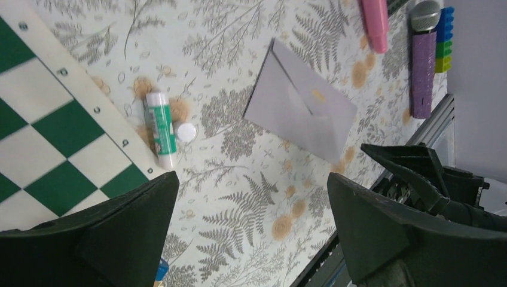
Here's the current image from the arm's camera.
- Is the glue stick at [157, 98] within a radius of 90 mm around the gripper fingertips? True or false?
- False
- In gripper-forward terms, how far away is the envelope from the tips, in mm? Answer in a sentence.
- The approach depth from the fingertips to the envelope is about 201 mm.
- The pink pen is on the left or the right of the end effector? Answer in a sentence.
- Compared with the jaws, the pink pen is off to the right.
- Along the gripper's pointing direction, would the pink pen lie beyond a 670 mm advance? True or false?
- False
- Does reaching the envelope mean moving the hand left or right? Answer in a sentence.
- Aligning the TCP with the envelope requires a shift to the right.
